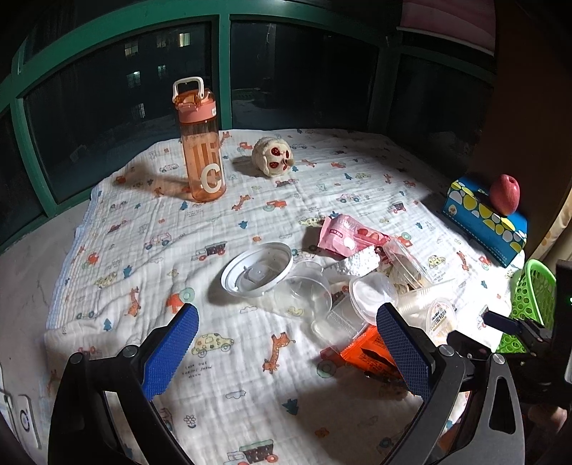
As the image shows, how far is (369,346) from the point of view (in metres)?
0.20

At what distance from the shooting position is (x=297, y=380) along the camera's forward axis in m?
0.20

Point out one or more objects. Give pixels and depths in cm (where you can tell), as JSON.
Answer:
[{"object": "white lid", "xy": [257, 268], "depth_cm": 29.3}, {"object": "pink packet", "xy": [343, 236], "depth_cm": 32.3}, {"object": "small toy", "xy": [274, 157], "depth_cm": 43.2}, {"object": "water bottle", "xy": [200, 150]}]

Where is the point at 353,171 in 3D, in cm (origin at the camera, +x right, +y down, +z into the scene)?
(17.4, -18.3, 52.2)

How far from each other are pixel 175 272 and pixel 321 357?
22.6cm

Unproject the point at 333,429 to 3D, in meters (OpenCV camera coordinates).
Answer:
(0.048, 0.185, 0.158)

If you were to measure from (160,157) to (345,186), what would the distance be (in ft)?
1.58

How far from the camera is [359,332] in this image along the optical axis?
0.22m

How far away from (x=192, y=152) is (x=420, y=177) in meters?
0.60

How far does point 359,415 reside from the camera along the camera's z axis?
0.545 ft

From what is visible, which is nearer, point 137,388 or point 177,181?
point 137,388

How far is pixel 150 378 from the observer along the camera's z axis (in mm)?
58

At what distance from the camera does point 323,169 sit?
0.52 metres

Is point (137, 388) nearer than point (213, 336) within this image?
Yes

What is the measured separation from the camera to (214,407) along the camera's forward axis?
6.69 inches

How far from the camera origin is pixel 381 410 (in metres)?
0.17

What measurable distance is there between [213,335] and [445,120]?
2.853ft

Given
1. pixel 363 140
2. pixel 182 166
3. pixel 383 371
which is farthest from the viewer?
pixel 363 140
